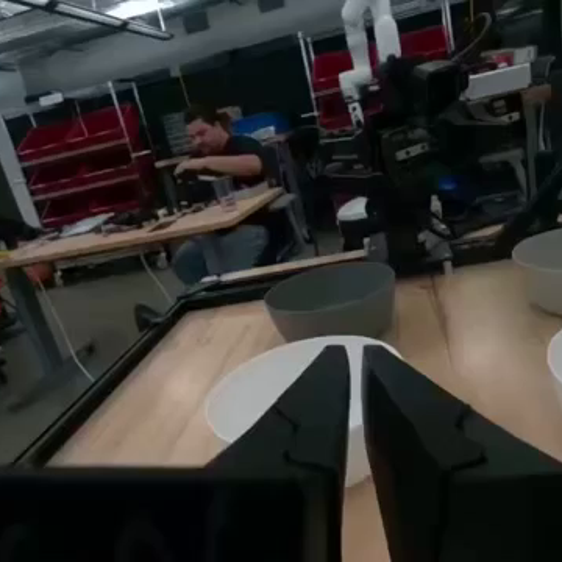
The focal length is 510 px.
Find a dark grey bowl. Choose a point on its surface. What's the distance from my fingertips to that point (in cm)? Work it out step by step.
Where the fingertips would meet: pixel (364, 374), depth ≈ 11.0 cm
Dark grey bowl: pixel (350, 311), depth ≈ 53.3 cm
Forward = object depth − fingertip depth = 53.3 − 11.0 = 42.3 cm
Right of the fingertips ≈ 2.5 cm
Down from the fingertips ≈ 0.8 cm
Straight-line distance = √(forward² + right² + down²) = √(42.3² + 2.5² + 0.8²) = 42.4 cm
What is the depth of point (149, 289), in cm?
425.1
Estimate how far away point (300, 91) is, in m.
4.444
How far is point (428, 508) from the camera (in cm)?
6.6
